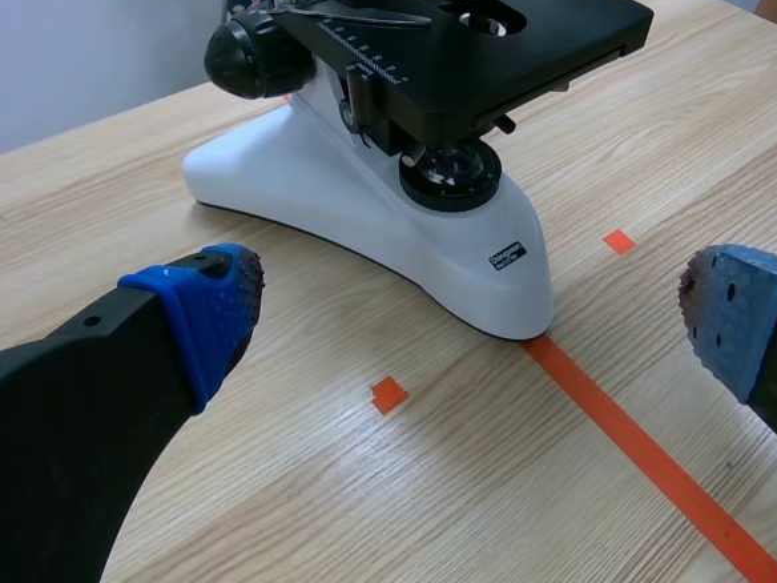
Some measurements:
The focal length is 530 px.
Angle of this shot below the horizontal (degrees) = 54
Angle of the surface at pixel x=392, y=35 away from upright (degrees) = 86
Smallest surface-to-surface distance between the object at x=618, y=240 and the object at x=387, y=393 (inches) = 8
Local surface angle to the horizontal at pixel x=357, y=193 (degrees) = 27
